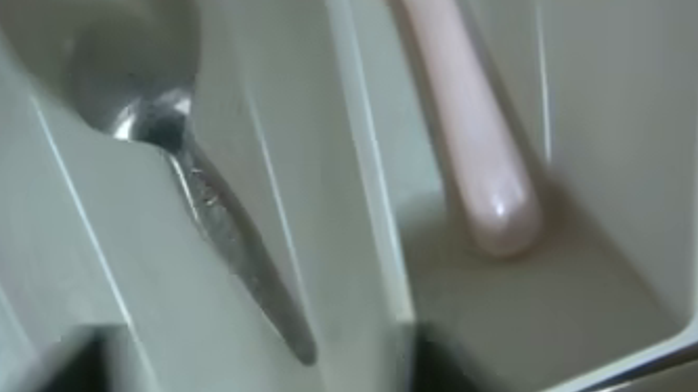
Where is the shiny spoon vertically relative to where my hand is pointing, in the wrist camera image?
8 millimetres up
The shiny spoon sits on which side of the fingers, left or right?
left
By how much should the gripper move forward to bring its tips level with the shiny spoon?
around 81 millimetres
